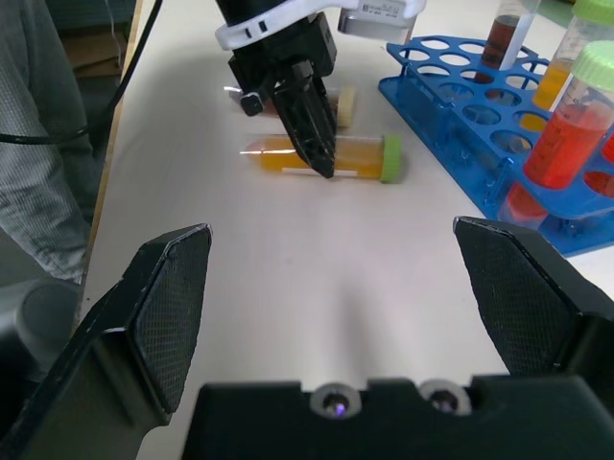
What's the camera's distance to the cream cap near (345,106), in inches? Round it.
13 inches
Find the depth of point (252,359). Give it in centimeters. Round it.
19 centimeters
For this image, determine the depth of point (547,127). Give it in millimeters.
207 millimeters
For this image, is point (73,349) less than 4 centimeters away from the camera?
no
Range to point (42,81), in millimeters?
722 millimeters
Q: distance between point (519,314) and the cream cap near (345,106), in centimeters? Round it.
28 centimeters
